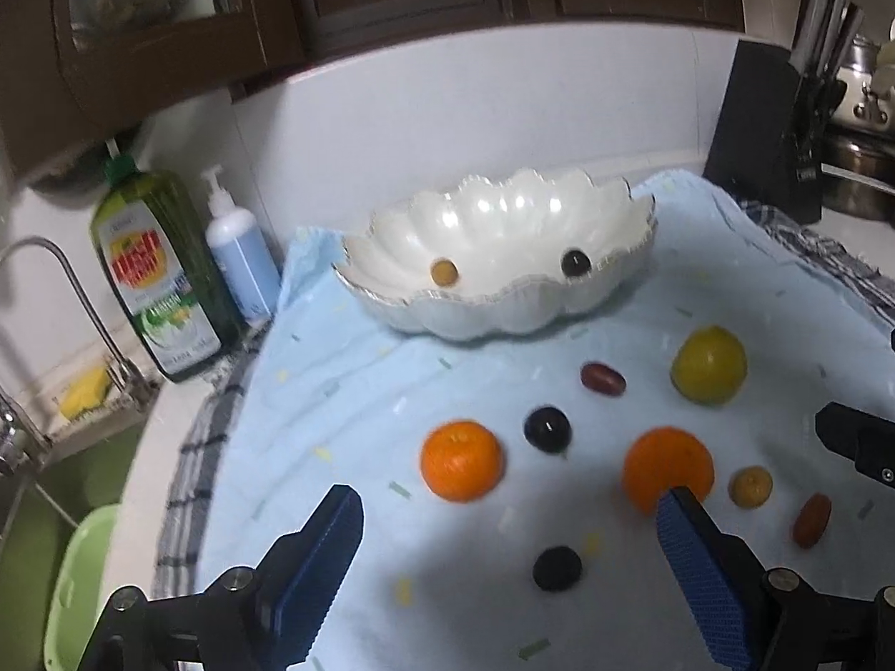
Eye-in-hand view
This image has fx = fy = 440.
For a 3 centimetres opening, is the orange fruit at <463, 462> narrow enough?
no

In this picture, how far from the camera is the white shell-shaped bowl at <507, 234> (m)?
About 0.468 metres.

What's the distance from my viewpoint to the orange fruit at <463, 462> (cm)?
I'd estimate 21.9 centimetres.

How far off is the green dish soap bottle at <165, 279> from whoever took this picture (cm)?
Depth: 32.2 centimetres.

